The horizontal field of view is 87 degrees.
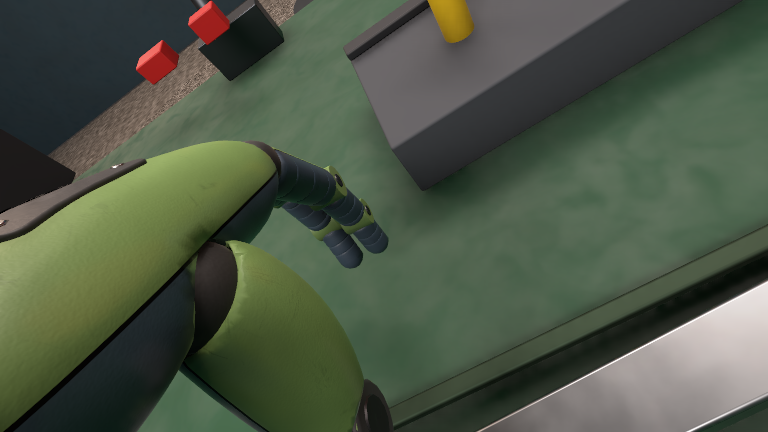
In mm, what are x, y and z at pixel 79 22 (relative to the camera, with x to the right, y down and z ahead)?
(-2764, -1757, 3708)

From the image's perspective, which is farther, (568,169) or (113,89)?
(113,89)

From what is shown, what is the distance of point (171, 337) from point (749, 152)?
0.261 m

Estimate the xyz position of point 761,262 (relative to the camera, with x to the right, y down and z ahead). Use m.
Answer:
(0.164, 0.020, 0.178)

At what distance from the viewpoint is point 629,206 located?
21.8cm

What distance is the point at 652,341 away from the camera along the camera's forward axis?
0.156 metres

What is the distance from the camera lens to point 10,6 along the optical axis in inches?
137.84

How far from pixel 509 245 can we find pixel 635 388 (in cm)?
10.2

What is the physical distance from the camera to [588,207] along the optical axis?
229 millimetres

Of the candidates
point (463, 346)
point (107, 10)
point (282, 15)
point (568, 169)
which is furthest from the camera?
point (107, 10)

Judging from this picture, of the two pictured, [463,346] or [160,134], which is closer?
[463,346]

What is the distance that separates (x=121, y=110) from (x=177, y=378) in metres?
4.552

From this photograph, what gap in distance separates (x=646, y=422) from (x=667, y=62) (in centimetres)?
21.7

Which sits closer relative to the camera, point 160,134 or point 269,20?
point 269,20

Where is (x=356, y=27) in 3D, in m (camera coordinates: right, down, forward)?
(-0.033, -0.224, 0.486)

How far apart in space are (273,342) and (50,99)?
5.345m

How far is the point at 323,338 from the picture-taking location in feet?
0.287

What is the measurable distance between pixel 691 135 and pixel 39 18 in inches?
195.70

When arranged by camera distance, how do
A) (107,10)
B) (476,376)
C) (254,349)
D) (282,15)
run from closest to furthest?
(254,349) < (476,376) < (282,15) < (107,10)

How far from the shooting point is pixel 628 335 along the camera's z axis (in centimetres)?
18.7

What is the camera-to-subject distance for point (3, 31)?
11.843 feet

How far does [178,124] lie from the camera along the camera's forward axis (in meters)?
0.601

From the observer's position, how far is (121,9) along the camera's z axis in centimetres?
372.1
